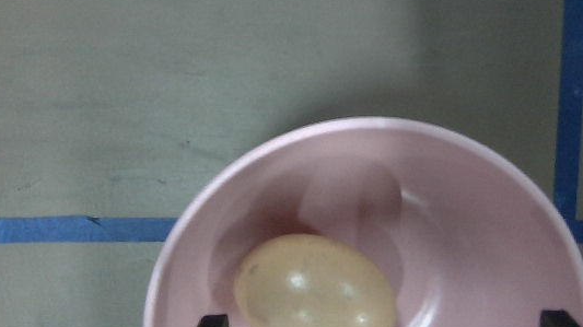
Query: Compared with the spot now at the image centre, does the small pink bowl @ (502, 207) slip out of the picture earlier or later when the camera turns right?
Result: Later
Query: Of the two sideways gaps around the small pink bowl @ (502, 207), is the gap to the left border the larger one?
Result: Yes
